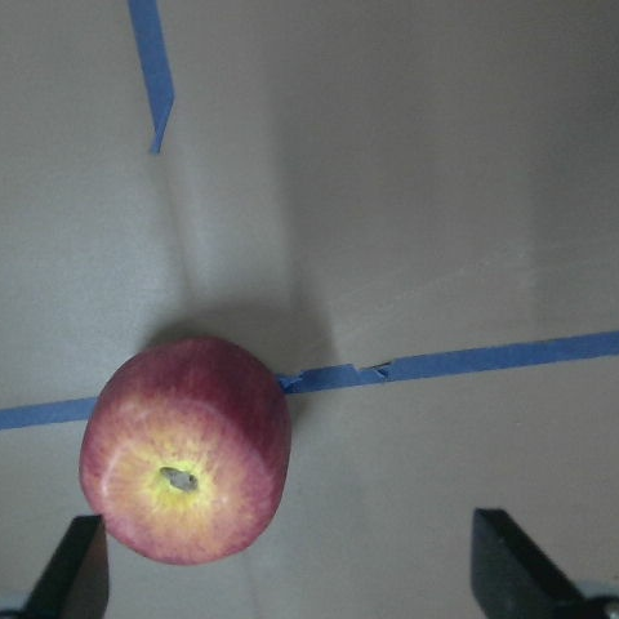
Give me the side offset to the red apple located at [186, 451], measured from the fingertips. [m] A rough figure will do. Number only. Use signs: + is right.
-0.03
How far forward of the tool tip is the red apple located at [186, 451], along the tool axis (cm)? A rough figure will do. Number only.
3
